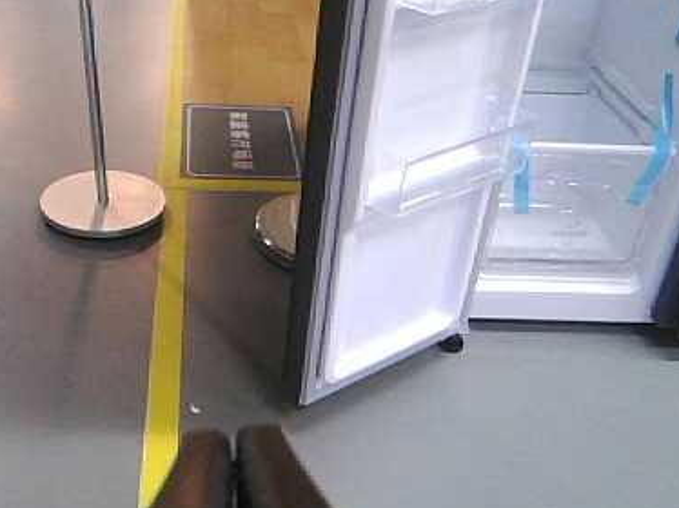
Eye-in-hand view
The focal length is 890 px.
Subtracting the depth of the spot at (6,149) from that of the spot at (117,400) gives -2.3 feet.
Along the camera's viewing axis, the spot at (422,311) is 4.9 feet out.
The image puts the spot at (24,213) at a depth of 6.2 feet.
